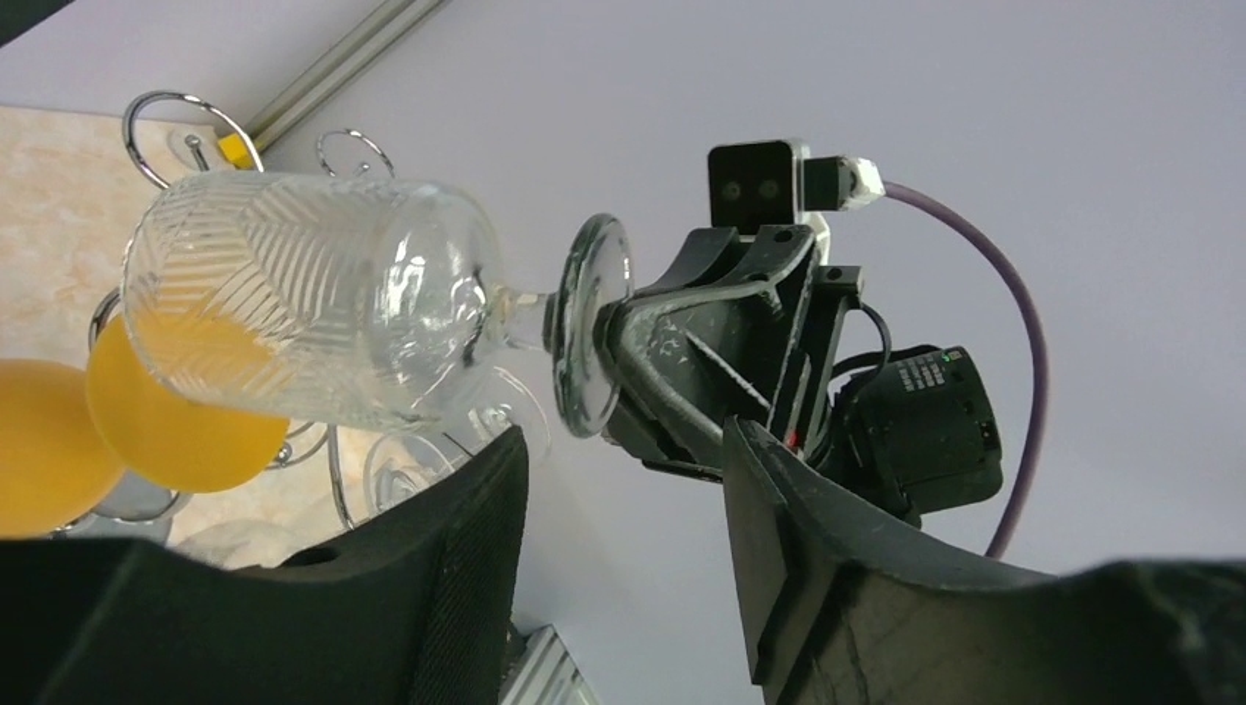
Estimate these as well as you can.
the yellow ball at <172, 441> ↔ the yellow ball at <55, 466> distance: 3.4 inches.
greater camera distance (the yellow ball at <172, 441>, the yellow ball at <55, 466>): The yellow ball at <55, 466>.
